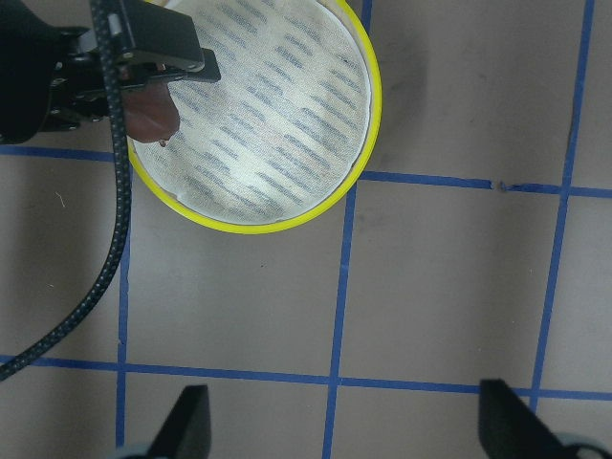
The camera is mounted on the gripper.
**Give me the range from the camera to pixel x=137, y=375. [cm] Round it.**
51 cm

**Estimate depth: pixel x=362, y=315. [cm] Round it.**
50 cm

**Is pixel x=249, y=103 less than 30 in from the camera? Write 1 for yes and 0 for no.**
1

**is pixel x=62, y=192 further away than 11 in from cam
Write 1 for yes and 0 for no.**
1

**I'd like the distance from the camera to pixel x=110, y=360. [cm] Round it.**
50 cm

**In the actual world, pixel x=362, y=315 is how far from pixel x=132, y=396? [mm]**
283 mm

